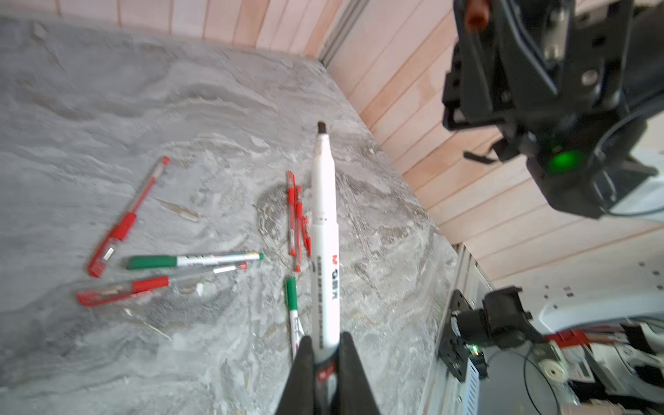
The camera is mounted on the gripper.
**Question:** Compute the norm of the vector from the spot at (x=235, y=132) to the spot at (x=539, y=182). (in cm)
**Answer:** 42

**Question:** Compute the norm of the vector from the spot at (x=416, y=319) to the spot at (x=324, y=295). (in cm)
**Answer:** 44

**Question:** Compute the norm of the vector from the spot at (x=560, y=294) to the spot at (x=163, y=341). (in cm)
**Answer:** 56

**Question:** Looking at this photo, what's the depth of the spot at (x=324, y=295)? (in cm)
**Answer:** 9

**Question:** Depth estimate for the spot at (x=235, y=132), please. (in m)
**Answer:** 0.39

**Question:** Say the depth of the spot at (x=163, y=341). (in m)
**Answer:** 0.22

